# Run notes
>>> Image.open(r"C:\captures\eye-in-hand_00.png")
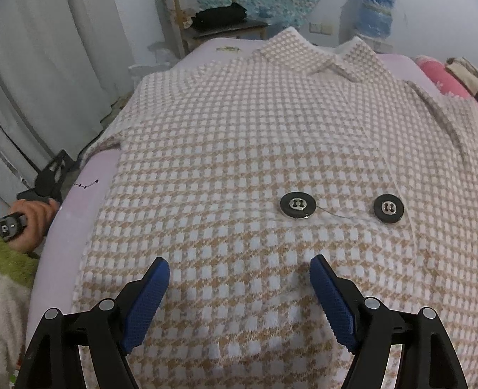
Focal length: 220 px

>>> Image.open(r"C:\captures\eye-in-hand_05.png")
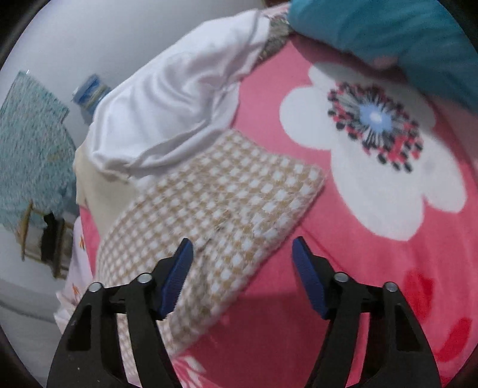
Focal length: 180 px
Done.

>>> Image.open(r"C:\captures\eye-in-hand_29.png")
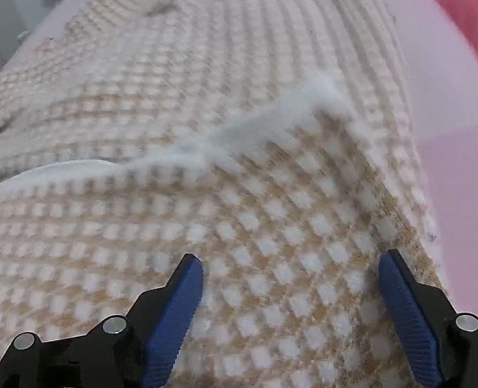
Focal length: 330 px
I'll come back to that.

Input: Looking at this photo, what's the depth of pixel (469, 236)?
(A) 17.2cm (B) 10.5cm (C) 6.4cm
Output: B
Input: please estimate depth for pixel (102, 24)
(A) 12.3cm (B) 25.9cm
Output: B
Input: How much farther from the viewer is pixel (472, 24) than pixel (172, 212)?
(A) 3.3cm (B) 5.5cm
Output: B
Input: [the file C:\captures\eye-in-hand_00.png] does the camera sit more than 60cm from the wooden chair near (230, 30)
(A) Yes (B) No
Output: A
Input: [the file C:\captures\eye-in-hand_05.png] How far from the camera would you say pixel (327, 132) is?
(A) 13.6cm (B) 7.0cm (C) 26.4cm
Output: A
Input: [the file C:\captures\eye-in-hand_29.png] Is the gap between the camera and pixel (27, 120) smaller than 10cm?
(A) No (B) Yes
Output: A
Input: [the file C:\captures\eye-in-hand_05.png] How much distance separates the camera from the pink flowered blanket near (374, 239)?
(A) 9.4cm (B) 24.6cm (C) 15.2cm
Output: A
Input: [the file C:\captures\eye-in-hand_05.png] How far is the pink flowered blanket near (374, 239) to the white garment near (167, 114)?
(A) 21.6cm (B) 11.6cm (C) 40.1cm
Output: A
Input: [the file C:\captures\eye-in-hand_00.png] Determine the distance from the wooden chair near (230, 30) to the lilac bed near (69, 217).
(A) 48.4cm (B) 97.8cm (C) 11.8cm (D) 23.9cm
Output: B
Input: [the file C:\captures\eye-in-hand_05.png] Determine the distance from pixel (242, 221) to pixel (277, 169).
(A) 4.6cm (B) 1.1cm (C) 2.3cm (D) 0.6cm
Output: A
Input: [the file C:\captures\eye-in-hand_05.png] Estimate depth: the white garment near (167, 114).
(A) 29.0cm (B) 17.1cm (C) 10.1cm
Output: B
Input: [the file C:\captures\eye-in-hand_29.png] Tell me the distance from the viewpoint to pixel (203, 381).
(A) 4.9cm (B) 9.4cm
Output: B
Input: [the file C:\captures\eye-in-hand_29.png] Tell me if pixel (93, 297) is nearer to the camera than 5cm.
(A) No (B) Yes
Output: A
